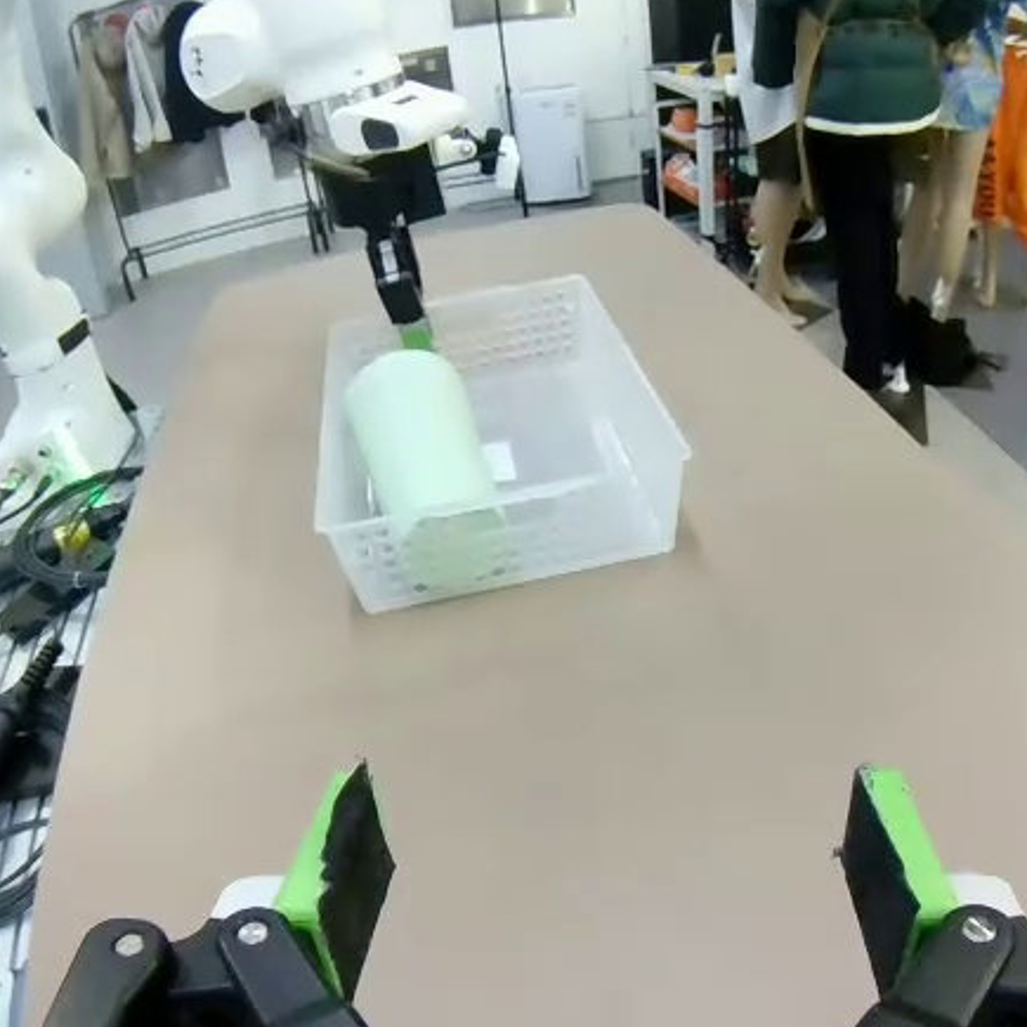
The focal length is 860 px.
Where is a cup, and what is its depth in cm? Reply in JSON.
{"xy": [423, 471], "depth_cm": 49.6}
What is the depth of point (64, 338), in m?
0.823
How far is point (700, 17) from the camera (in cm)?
375.8
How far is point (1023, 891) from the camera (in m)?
0.322
